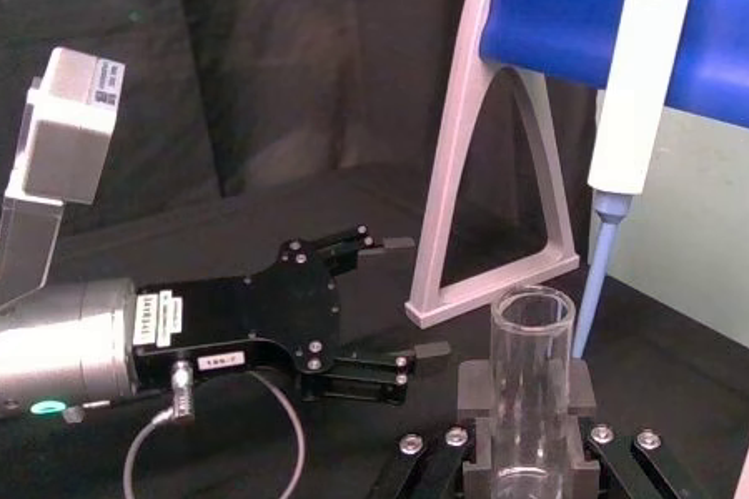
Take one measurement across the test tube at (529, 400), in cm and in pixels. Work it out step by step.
True size ~ 1.6 cm
Edges: (493, 400), (568, 400)
Size in pixels = 568 - 493 = 75 px
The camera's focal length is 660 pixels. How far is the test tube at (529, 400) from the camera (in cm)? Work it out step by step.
Depth = focal length * true size / size in pixels = 660 * 1.6 / 75 = 14.1 cm
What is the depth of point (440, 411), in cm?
43.3
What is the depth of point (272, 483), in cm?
37.6
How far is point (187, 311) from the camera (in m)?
0.323
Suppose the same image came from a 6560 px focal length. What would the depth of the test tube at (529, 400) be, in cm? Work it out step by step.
Depth = focal length * true size / size in pixels = 6560 * 1.6 / 75 = 139.9 cm
